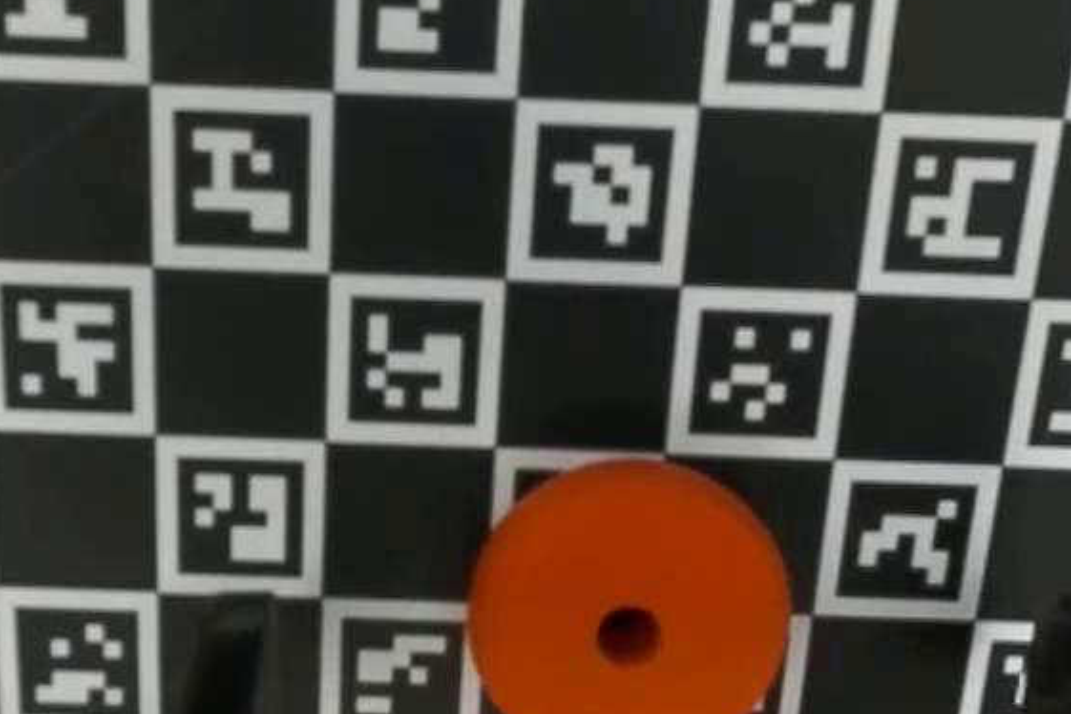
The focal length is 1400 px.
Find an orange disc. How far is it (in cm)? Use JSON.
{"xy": [588, 558], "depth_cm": 15.7}
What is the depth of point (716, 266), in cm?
15.7
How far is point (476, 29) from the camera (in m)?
0.15
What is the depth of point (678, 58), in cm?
15.1
